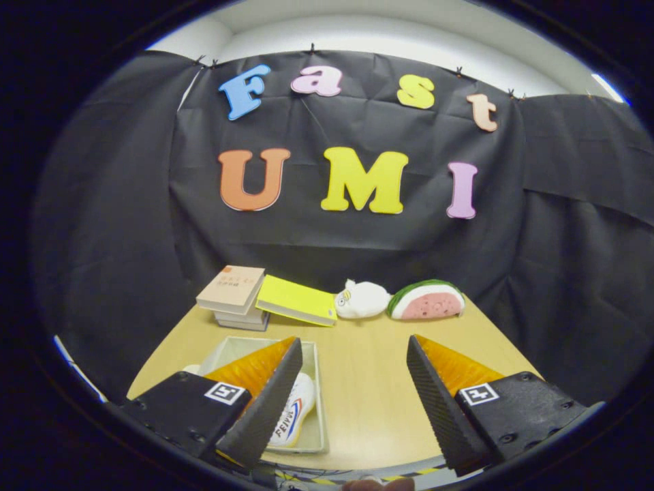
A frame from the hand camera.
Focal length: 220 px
Find the distance between the square white-and-black fiducial marker at (478, 393) and the camera. (in inches) Return JSON.
Answer:
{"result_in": 1.9}
How far off is the point at (385, 165) from the square white-and-black fiducial marker at (478, 393), in inches? Return JSON.
Answer:
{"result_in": 31.3}
Estimate the true distance between the point at (508, 157) and the point at (486, 259). (in inches) Return JSON.
Answer:
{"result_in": 20.9}
If you measured straight from the point at (229, 281) to the point at (498, 354) with a ruler, what would you get, in inches? Return JSON.
Answer:
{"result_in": 31.8}
How far back from the lens is the point at (229, 281), in inches? Return JSON.
Answer:
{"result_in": 25.3}
I want to know how far the point at (508, 157) is from the camera. (in inches) Return JSON.
Answer:
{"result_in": 23.8}
What's the camera's distance to the point at (376, 174), in inches? Return JSON.
Answer:
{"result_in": 28.8}
